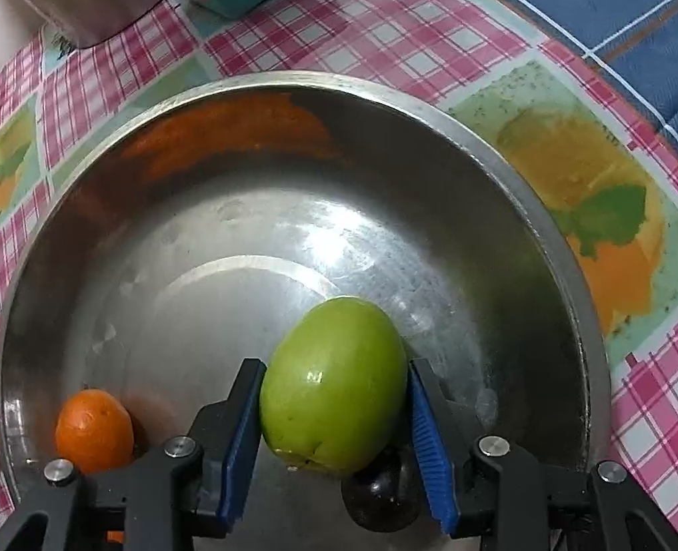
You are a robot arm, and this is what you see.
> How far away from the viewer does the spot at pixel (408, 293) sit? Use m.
approximately 0.14 meters
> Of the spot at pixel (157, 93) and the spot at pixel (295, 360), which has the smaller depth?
the spot at pixel (295, 360)
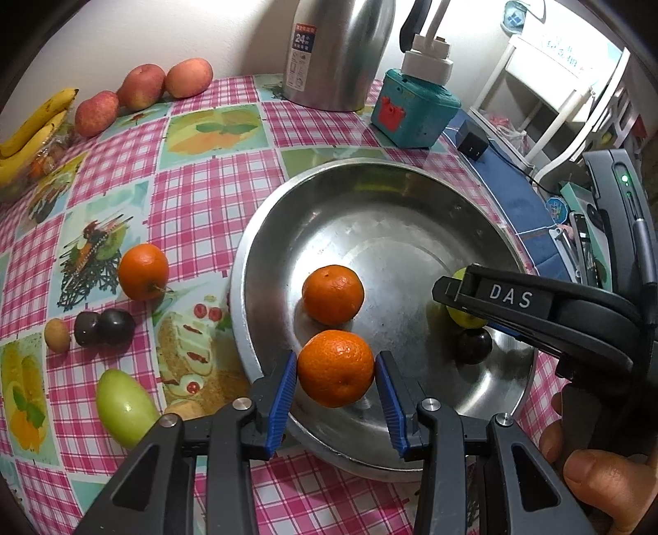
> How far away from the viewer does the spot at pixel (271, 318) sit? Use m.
approximately 0.14 meters
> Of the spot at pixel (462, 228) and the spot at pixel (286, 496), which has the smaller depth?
the spot at pixel (286, 496)
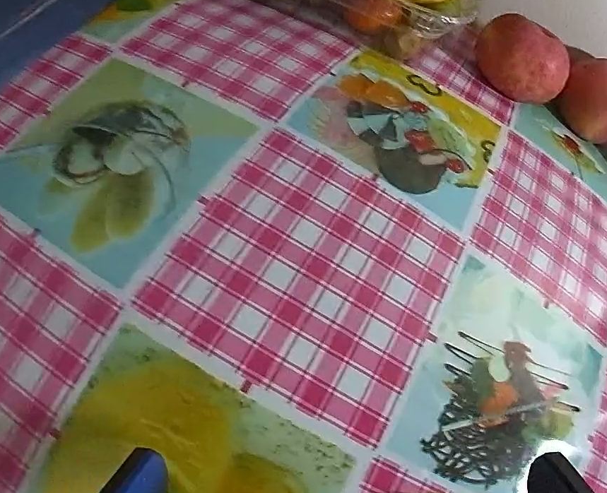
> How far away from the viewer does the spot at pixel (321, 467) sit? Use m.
approximately 0.16 meters
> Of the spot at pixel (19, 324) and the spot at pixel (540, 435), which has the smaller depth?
the spot at pixel (19, 324)
